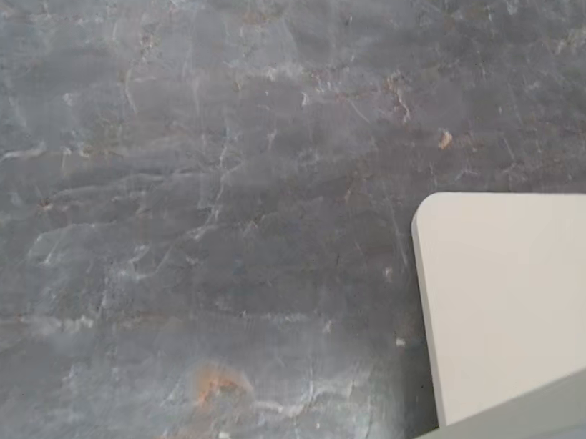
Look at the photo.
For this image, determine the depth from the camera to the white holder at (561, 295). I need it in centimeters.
About 20.4 centimeters
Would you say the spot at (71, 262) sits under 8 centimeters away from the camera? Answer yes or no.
No
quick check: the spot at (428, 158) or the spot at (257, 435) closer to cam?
The spot at (257, 435)
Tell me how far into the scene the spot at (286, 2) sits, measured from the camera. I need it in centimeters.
About 22.6 centimeters
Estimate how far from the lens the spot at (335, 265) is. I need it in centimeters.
About 20.3 centimeters
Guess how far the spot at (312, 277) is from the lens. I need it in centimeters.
About 20.2 centimeters
